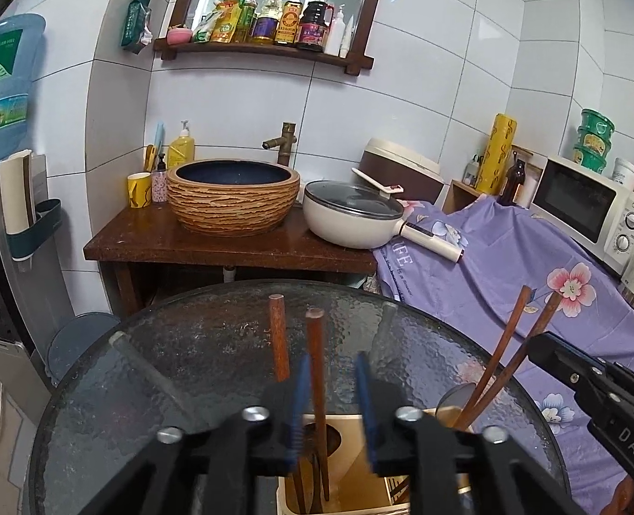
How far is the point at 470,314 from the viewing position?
671mm

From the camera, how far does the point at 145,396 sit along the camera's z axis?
0.294 meters

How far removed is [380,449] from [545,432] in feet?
1.652

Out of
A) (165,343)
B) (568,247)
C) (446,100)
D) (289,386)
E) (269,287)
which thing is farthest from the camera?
(446,100)

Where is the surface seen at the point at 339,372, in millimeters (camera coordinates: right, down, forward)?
(32, 170, 398)

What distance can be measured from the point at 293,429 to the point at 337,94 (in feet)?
3.569

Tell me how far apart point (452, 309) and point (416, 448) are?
0.726 m

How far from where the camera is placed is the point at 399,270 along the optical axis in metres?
0.755

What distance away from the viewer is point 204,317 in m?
0.452

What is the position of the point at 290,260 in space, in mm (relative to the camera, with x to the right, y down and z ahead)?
(-65, 6, 693)

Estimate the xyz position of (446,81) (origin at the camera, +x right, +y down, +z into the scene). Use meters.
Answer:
(0.522, -0.754, 0.939)

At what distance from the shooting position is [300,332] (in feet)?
1.520

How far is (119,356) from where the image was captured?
0.335m

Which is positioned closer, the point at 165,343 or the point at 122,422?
the point at 122,422

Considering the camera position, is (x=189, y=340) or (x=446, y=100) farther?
(x=446, y=100)

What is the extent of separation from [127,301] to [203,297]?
0.397m

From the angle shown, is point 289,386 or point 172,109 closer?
point 289,386

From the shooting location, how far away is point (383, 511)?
111 mm

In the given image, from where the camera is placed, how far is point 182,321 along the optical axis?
1.415 feet

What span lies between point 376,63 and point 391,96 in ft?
0.490

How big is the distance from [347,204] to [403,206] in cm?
25.1

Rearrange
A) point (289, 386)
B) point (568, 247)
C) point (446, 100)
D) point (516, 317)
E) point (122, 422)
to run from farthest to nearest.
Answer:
point (446, 100) → point (568, 247) → point (122, 422) → point (516, 317) → point (289, 386)

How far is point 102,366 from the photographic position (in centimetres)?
30.9
